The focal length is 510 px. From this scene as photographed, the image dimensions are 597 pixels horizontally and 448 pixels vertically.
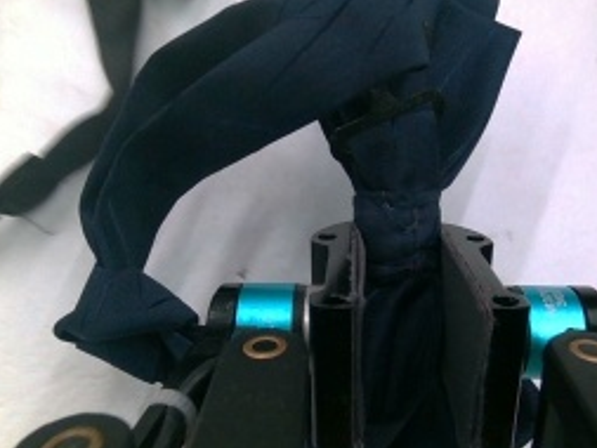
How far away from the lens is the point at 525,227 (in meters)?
0.13

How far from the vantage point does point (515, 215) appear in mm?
134

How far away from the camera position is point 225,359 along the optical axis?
0.07 meters

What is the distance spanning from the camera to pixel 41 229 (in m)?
0.14

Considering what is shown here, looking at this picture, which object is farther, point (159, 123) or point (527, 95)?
point (527, 95)

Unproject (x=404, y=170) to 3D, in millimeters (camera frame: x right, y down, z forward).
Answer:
(19, -9, 89)

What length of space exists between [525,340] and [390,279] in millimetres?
25

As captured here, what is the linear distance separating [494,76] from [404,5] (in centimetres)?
2.3

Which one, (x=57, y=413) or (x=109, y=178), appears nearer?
(x=109, y=178)

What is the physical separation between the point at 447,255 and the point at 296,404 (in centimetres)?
4.4

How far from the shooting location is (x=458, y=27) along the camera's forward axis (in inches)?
3.54

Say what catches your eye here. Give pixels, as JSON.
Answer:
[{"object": "navy bow tie", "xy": [366, 112]}]

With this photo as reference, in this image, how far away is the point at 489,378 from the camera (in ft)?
0.24

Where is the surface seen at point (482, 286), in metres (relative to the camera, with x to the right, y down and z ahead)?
(0.029, 0.010, 0.077)

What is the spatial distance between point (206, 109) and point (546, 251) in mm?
98

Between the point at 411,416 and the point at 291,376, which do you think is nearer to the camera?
the point at 291,376

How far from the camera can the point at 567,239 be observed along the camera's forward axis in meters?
0.13

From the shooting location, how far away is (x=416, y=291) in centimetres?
8.8
